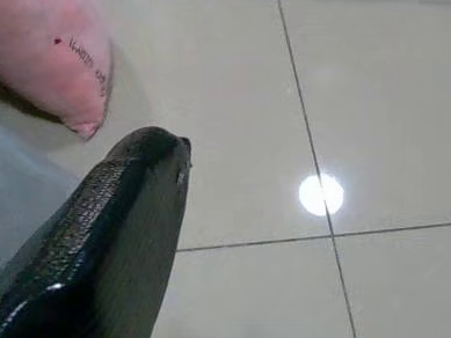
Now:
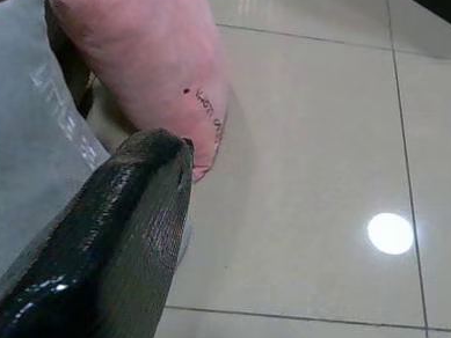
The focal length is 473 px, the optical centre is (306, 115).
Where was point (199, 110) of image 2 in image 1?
[77, 62]
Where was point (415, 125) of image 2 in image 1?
[306, 61]
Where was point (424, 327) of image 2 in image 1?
[330, 235]
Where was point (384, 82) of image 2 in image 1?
[272, 25]
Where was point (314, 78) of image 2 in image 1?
[202, 28]
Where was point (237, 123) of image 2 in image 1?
[126, 79]
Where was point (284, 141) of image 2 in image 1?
[177, 91]
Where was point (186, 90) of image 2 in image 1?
[56, 41]
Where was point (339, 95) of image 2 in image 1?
[228, 41]
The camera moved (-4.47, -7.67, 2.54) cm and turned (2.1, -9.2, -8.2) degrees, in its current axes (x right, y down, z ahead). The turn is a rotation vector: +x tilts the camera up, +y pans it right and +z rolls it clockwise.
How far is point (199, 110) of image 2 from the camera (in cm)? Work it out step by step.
Same point in image 1: (77, 62)
Lens distortion: small
Corrected for the turn = (77, 62) rotated by (-2.1, 9.2, 8.2) degrees = (173, 57)
Disparity in y = 57 - 110 = -53 px
Pixels from centre = 57 - 115 = -58 px
Depth = (focal length × move down - pixels from centre × move ahead) / disparity = (473 × (-7.67) - (-58) × 2.54) / (-53) = (-3627.91 - (-147.32)) / (-53) = -3480.59 / (-53) = 65.7 cm
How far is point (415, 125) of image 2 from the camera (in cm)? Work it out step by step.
Same point in image 1: (306, 61)
Lens distortion: small
Corrected for the turn = (306, 61) rotated by (-2.1, 9.2, 8.2) degrees = (389, 84)
Disparity in y = 84 - 125 = -41 px
Pixels from centre = 84 - 115 = -31 px
Depth = (focal length × move down - pixels from centre × move ahead) / disparity = (473 × (-7.67) - (-31) × 2.54) / (-41) = (-3627.91 - (-78.74)) / (-41) = -3549.17 / (-41) = 86.6 cm
